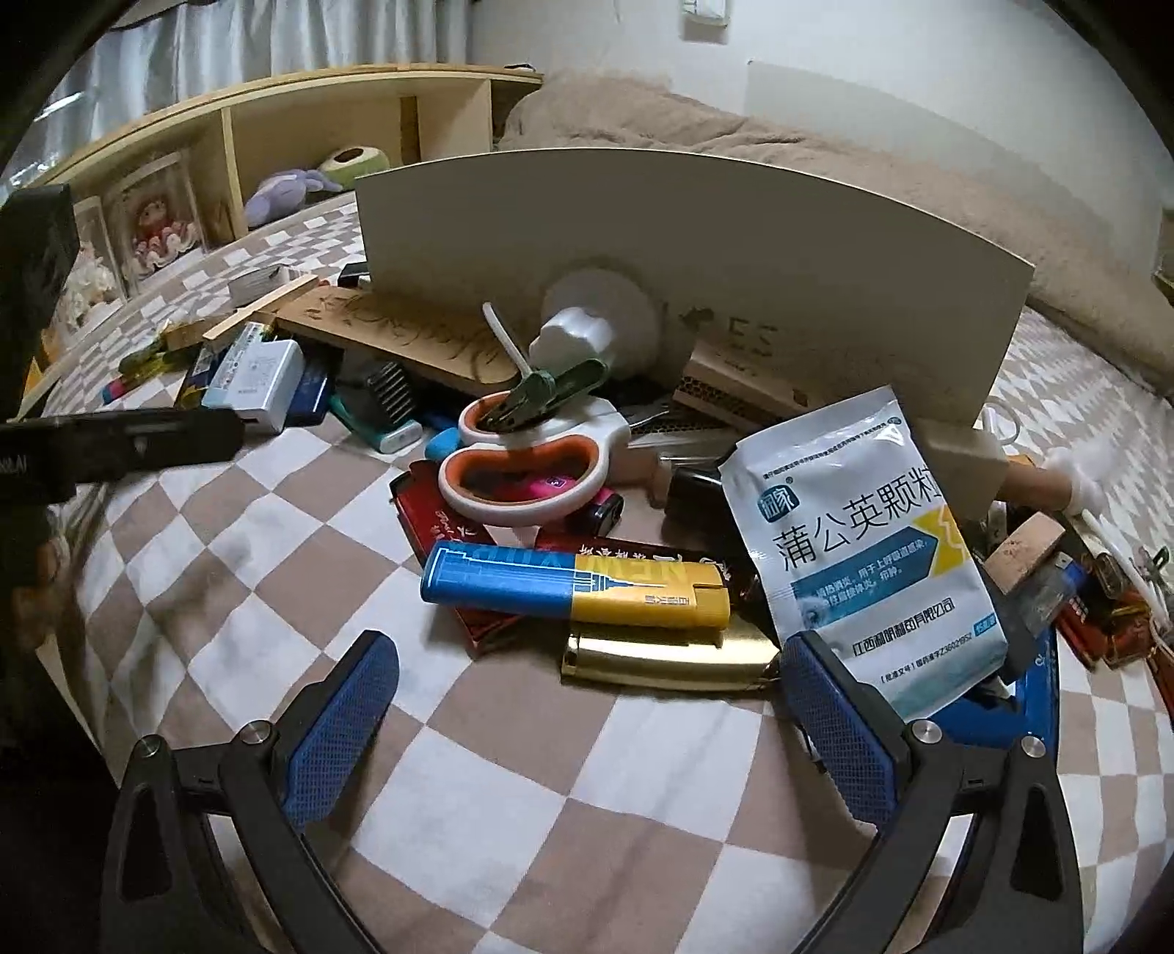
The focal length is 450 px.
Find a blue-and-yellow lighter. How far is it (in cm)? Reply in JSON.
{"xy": [585, 588], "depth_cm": 11.0}
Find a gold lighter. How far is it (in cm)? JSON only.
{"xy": [735, 657], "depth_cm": 10.8}
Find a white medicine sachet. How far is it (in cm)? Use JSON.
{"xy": [850, 531], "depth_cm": 11.3}
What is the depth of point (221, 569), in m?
0.123
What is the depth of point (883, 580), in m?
0.103
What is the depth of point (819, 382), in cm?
15.1
